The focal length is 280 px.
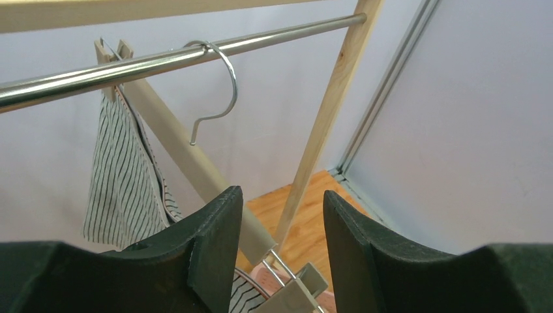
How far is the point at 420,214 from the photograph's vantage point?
2.689ft

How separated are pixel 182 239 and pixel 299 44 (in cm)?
49.2

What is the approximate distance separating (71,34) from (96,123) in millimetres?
123

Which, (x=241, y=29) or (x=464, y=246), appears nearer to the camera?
(x=241, y=29)

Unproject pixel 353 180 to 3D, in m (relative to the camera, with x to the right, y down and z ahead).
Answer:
(0.253, 0.075, 0.986)

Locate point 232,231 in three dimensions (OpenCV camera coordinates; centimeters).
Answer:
(-2.3, 3.4, 13.2)

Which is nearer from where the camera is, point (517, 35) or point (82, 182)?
point (82, 182)

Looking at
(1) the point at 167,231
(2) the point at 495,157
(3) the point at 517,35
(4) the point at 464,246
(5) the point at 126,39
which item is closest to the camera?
(1) the point at 167,231

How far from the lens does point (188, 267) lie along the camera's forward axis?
0.073m

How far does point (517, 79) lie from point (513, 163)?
0.179 meters

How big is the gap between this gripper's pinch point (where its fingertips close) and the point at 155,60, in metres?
0.105

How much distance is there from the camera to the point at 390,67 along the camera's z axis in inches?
29.17

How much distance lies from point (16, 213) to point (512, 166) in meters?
0.917

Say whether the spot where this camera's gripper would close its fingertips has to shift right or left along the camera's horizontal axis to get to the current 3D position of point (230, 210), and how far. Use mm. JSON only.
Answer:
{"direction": "left", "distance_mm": 22}

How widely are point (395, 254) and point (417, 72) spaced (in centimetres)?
76.1

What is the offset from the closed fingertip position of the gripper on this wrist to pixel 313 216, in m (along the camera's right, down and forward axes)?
(0.091, 0.144, 0.648)

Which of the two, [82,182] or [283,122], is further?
[283,122]

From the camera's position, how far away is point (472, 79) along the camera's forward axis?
2.036ft

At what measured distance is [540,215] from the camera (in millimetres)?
592

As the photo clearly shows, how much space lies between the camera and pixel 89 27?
0.309 m

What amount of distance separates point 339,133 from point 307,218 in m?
0.269

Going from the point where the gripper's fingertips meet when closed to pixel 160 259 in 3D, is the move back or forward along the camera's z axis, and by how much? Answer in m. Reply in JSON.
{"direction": "back", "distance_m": 0.093}

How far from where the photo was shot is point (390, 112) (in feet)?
2.628

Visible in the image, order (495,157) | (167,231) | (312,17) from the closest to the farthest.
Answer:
1. (167,231)
2. (312,17)
3. (495,157)

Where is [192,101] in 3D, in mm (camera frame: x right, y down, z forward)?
(-145, -94, 457)

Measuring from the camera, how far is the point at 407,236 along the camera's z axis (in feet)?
2.883

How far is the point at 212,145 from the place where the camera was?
1.820ft
